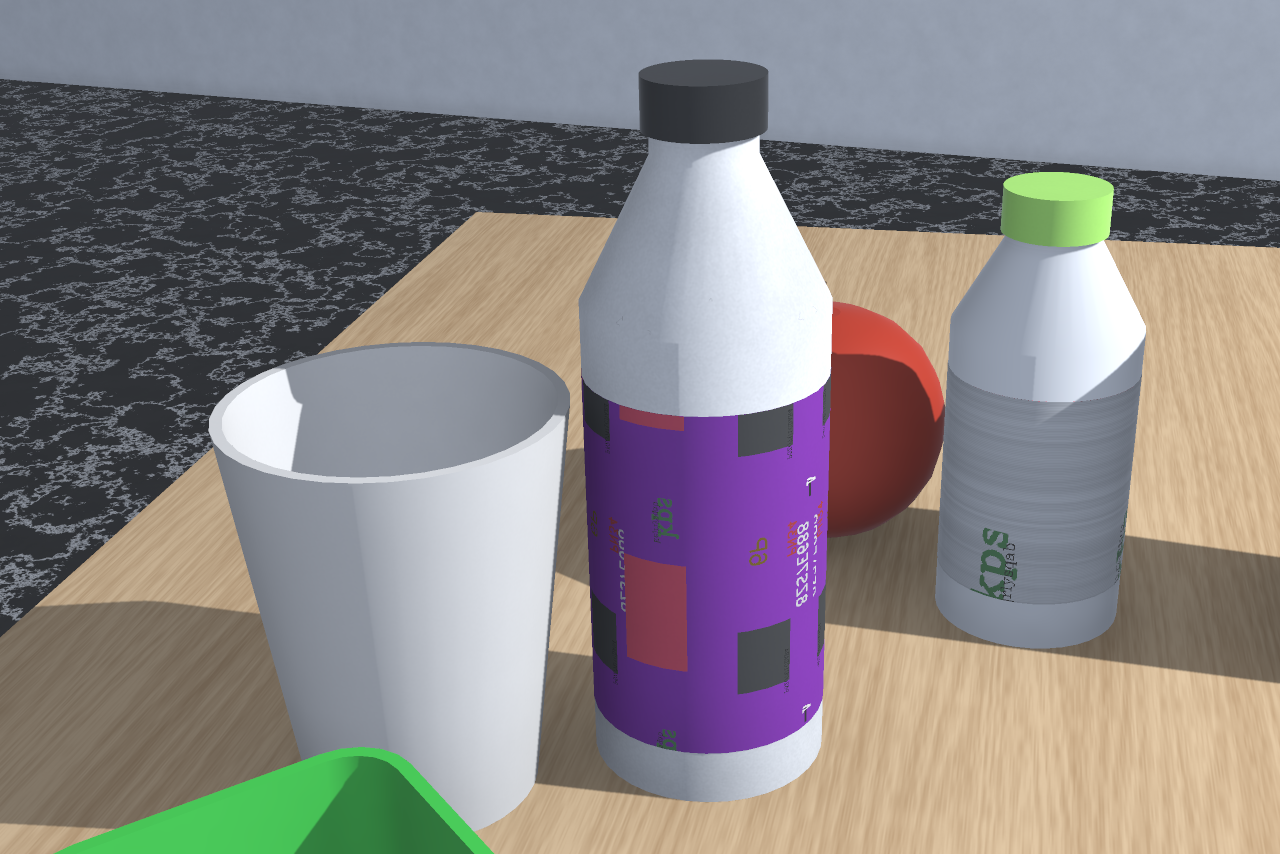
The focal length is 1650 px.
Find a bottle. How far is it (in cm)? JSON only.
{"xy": [1040, 424], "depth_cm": 46.1}
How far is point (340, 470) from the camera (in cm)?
43.7
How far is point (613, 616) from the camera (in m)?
0.42
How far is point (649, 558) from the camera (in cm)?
40.1
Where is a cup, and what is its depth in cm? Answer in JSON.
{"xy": [408, 559], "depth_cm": 36.9}
